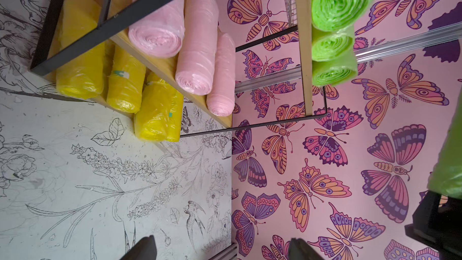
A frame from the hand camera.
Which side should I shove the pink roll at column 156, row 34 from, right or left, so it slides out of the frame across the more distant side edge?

left

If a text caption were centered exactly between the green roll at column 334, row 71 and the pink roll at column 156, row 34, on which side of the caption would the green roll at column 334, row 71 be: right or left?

right

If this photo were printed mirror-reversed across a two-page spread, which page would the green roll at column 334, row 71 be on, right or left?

left

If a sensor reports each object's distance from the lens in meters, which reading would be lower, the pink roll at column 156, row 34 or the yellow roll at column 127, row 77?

the pink roll

